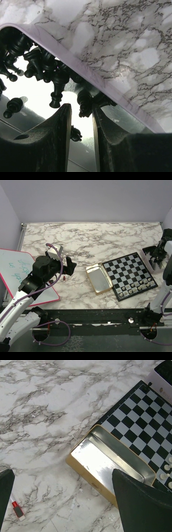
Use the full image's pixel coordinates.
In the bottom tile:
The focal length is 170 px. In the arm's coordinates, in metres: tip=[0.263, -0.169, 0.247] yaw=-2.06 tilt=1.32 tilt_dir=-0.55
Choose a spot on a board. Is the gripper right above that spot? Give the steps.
Board: at (151, 423)
Spot straight below the gripper: (43, 505)
Gap right in the picture: about 0.304 m
Gap up in the picture: about 0.238 m
Picture right, in the arm's axes = (cos(yaw), sin(yaw)) = (cos(-2.06), sin(-2.06)) = (-0.470, -0.883)
Picture up, in the arm's axes = (-sin(yaw), cos(yaw)) = (0.883, -0.470)
Move = gap right * picture right + gap up * picture up = 0.304 * (-0.470, -0.883) + 0.238 * (0.883, -0.470) = (0.067, -0.380) m
New position = tip + move = (0.263, -0.169) + (0.067, -0.380) = (0.330, -0.549) m
Distance to move = sqrt(0.067^2 + (-0.380)^2) = 0.386 m
Lined up (within 0.02 m)? 0.386 >= 0.02, so no
